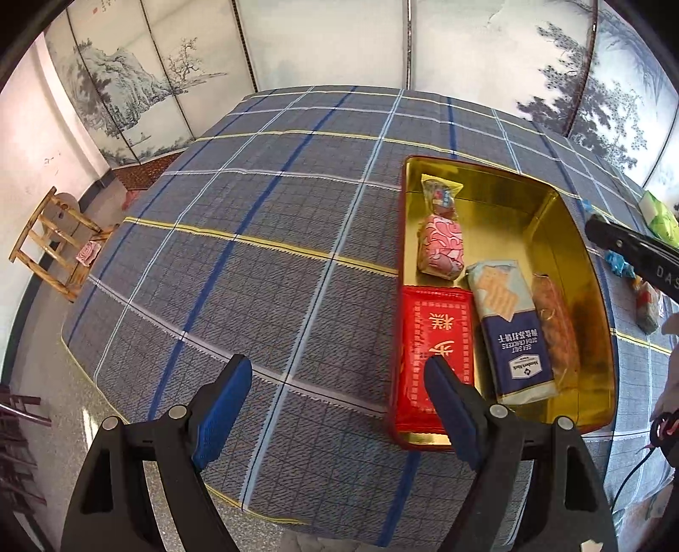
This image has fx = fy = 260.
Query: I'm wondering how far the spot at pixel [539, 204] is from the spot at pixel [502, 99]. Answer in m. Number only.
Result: 0.542
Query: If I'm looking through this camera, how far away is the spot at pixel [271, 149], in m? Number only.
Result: 0.334
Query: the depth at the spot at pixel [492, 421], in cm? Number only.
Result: 6.3
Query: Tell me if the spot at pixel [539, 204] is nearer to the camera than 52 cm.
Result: yes
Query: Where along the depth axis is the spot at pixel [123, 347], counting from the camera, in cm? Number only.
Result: 19.6
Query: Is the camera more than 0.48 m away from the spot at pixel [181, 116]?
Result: yes
